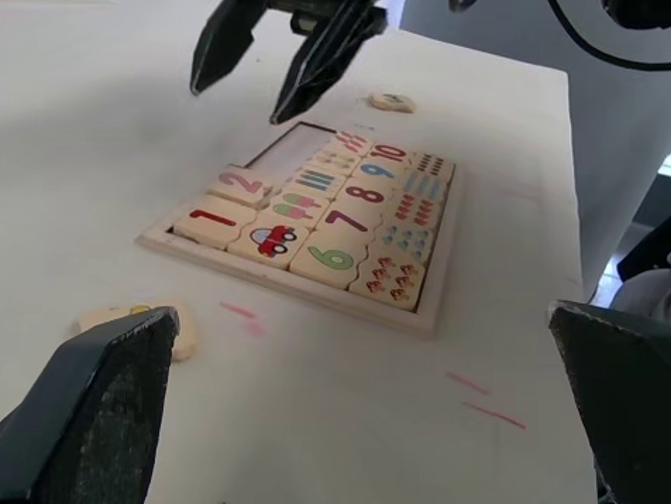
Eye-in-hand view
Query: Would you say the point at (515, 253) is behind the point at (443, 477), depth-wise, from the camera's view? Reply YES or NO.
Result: YES
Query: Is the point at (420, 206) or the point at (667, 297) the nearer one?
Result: The point at (420, 206)
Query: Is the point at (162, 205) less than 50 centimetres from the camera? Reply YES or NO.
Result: YES
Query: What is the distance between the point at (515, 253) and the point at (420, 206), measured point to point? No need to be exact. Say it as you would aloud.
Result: Six centimetres
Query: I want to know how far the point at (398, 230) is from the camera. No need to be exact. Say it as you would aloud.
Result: Twenty-eight centimetres
